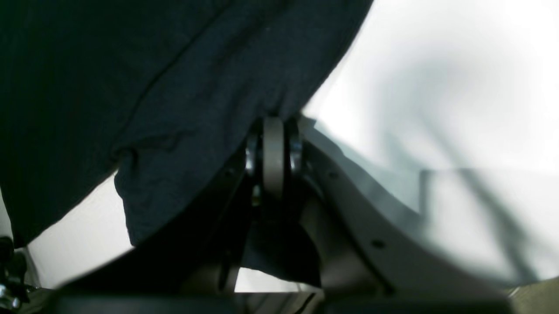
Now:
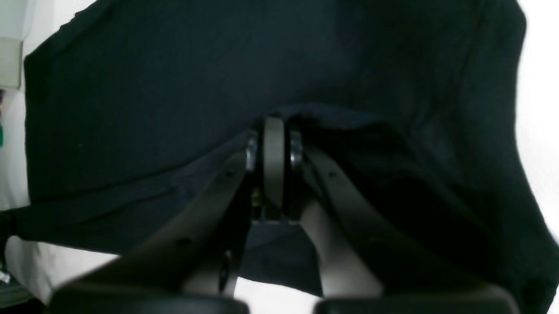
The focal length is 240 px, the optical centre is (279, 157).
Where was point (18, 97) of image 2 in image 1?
out of view
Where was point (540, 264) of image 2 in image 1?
out of view
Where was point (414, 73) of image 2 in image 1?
out of view
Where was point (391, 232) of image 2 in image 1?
on the gripper
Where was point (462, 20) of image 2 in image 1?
out of view
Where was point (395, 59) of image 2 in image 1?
out of view
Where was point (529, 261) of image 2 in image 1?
out of view
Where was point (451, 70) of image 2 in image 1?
out of view
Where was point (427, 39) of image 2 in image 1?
out of view
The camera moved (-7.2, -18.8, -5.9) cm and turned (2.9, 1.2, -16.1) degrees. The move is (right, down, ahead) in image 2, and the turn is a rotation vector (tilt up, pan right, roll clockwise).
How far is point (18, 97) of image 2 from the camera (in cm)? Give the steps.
Same point in image 1: out of view, so can't triangulate
Estimated depth ~ 48.4 cm
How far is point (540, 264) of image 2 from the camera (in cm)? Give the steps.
Same point in image 1: out of view, so can't triangulate
Estimated depth ~ 10.9 cm
